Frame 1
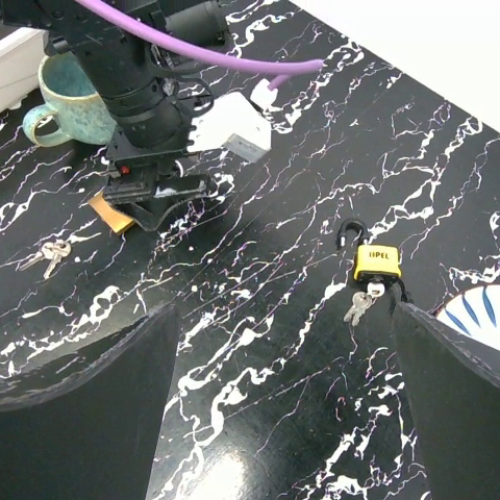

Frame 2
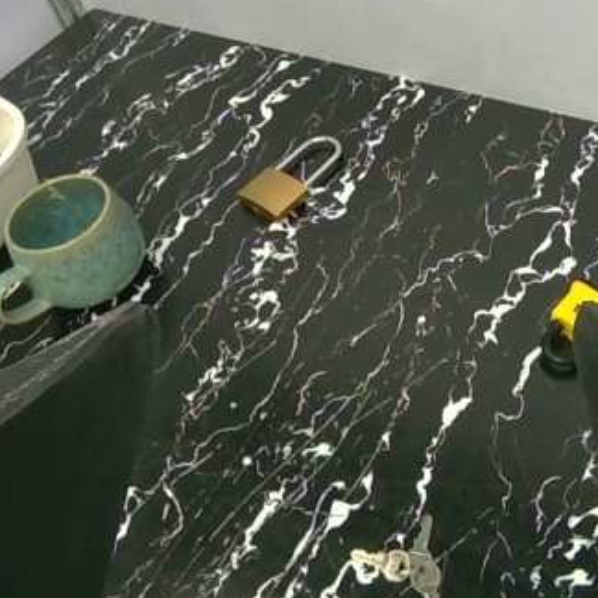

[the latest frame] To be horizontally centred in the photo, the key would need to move left.
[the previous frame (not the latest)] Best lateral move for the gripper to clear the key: left.
